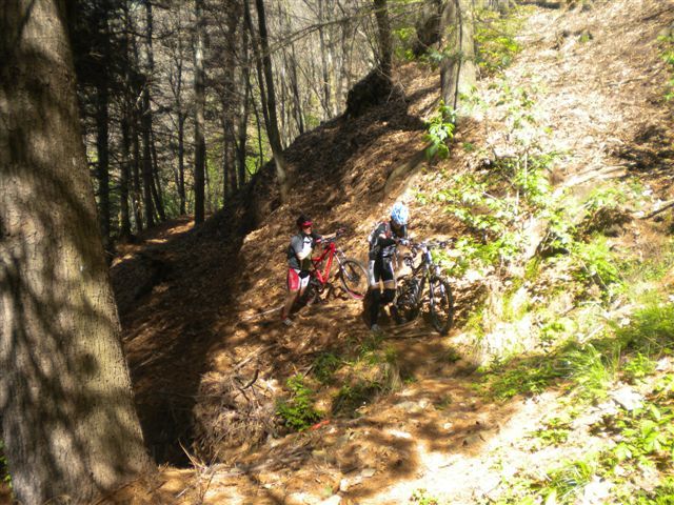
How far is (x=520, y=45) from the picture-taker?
12586 millimetres

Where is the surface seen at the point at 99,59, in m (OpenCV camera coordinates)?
(-4.29, -3.49, 7.93)

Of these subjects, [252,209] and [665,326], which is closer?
[665,326]

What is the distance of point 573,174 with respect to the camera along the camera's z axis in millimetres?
7062

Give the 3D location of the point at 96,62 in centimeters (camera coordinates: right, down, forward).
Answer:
(-431, -341, 786)

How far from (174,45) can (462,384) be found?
673 inches

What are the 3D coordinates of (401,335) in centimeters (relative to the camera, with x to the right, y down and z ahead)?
(97, 123, 654)

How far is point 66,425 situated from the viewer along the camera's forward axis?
286 cm

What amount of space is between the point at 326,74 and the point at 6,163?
2656 cm

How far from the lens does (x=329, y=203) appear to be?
480 inches

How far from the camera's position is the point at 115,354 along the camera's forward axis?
3131 millimetres

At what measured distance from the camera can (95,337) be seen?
3018 millimetres

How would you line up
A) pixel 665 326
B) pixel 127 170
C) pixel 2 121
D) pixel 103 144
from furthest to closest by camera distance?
pixel 127 170 > pixel 103 144 > pixel 665 326 > pixel 2 121

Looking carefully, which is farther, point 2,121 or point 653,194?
point 653,194

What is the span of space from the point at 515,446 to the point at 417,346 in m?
2.92

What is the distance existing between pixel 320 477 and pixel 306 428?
5.94ft

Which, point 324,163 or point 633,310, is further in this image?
point 324,163

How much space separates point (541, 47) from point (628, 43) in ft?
10.3

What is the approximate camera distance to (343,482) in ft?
10.5

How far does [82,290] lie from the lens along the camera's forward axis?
9.78 feet

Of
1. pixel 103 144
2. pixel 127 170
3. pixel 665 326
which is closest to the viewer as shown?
pixel 665 326

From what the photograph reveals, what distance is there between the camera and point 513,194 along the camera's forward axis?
720 centimetres

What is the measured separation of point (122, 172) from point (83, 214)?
17.4 metres
